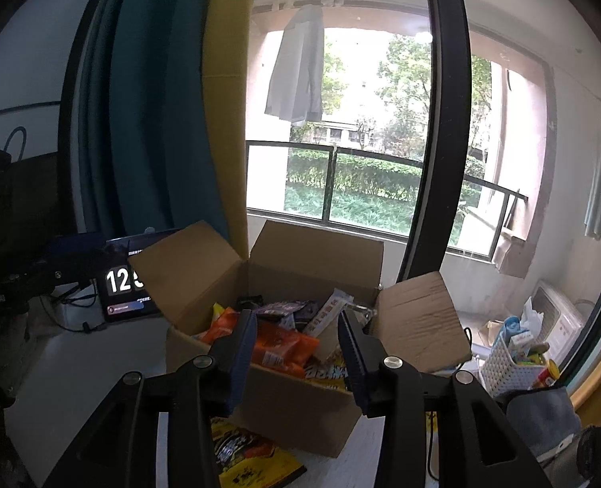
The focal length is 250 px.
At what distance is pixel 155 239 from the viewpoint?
1.555ft

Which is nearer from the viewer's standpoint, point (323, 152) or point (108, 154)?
point (108, 154)

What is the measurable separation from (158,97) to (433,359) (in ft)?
2.06

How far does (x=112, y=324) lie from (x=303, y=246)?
45.8 cm

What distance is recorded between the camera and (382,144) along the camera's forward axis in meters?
1.69

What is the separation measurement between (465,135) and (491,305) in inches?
81.10

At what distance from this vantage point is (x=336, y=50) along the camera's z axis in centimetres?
150.4

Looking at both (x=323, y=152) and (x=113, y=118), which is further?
(x=323, y=152)

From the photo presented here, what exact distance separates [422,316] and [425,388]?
27.2 cm

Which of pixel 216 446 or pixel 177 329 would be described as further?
pixel 177 329

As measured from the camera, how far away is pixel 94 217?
0.47 metres

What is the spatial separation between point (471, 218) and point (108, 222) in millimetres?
2275

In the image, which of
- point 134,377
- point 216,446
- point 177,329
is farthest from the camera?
point 177,329

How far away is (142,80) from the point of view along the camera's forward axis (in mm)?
351

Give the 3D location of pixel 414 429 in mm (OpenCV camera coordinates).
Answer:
(30, 48, 45)

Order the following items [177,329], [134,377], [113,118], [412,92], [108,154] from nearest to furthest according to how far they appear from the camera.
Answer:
1. [134,377]
2. [177,329]
3. [113,118]
4. [108,154]
5. [412,92]

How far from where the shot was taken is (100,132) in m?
0.40

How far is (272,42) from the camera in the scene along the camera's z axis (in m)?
1.59

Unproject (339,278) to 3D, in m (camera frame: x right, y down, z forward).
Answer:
(0.074, 0.064, 0.455)

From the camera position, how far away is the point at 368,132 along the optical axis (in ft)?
5.54

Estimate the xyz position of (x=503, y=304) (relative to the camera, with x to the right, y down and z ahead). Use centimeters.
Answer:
(183.0, 52.9, 160.3)

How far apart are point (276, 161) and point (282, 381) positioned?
1.91 meters

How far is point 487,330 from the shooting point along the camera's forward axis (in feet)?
4.53
